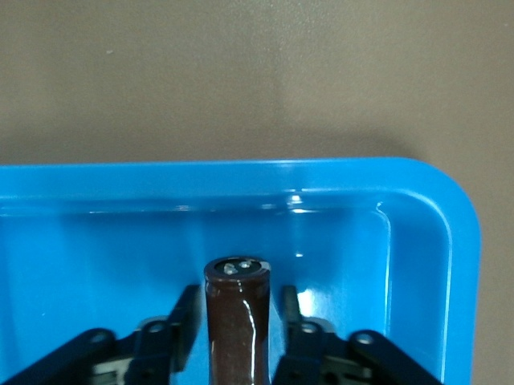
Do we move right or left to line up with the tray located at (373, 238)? right
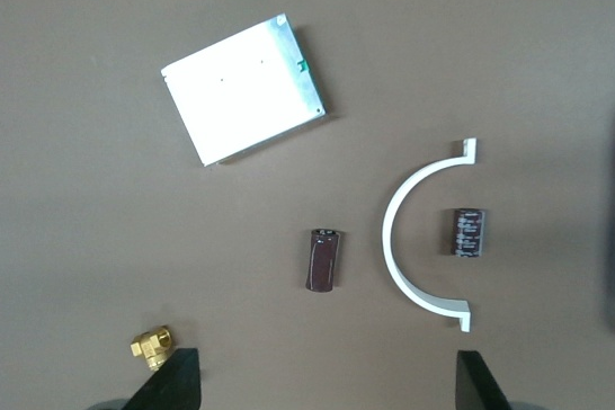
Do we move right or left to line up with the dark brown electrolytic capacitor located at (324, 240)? left
